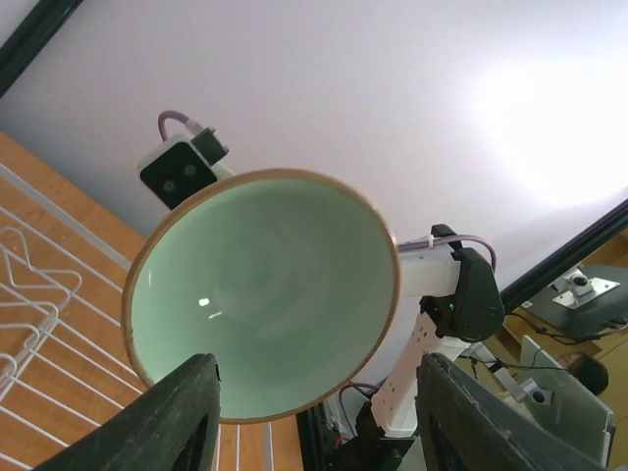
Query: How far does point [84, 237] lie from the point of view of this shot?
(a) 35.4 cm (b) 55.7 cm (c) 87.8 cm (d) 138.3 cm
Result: (b)
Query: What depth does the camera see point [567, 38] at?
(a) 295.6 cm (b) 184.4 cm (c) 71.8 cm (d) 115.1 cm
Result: (c)
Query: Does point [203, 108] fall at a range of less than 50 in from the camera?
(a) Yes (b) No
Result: (a)
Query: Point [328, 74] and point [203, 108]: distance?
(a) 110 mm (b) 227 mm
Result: (b)
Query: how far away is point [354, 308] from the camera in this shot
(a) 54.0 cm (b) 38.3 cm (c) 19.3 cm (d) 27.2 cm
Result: (c)
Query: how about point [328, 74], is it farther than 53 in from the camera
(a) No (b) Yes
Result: (a)
